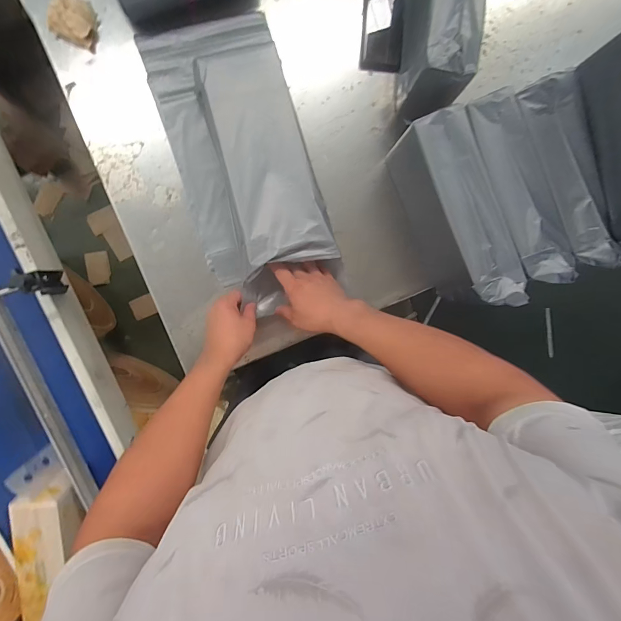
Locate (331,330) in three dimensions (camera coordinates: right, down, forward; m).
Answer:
(0.033, 0.030, 0.549)

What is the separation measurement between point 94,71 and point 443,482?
805 millimetres

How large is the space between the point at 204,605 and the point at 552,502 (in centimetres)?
21.3

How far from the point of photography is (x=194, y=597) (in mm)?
211

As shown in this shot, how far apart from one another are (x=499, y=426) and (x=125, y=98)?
755 millimetres

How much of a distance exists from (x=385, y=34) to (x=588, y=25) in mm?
450

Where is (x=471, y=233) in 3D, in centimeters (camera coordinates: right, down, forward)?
(25.5, -12.2, 56.3)

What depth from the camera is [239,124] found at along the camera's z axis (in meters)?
0.557

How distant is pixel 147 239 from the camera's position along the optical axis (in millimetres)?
635

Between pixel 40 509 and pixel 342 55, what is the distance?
1069mm

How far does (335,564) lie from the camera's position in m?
0.203

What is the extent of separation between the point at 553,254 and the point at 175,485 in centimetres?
64.4

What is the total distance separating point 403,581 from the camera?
184 millimetres

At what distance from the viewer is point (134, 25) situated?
610 millimetres

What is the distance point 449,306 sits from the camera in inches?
61.67

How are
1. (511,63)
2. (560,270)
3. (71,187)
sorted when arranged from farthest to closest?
(71,187)
(511,63)
(560,270)

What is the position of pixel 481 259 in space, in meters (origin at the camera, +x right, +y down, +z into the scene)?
(0.272, -0.082, 0.563)

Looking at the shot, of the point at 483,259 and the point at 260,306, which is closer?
the point at 483,259

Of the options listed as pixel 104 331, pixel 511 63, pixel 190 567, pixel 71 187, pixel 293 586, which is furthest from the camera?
pixel 71 187

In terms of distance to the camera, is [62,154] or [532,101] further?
[62,154]

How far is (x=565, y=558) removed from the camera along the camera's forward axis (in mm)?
183

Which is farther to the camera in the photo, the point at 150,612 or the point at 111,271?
the point at 111,271

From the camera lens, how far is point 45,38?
604 mm
